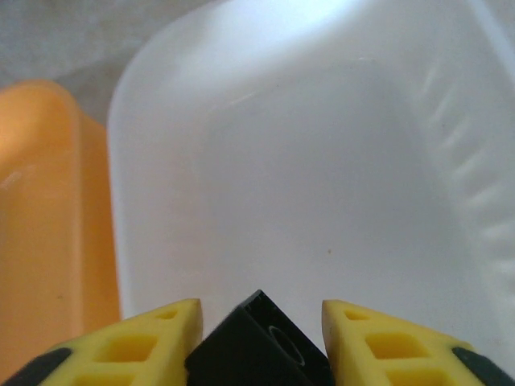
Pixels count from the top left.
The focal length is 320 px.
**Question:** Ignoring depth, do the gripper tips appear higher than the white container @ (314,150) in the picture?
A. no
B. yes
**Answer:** A

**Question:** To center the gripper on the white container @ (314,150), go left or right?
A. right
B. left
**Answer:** A

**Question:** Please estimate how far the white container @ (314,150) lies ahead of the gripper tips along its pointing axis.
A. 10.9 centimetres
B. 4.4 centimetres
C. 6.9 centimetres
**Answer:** A

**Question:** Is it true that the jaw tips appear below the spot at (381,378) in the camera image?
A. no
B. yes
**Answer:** A

